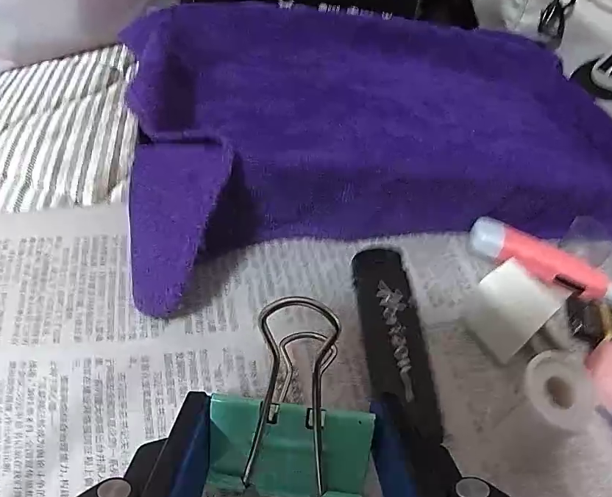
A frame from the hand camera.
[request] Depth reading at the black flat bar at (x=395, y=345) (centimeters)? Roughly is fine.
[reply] 15
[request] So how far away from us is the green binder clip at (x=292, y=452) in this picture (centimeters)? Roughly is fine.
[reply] 10
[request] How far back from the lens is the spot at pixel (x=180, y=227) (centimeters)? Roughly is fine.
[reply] 14
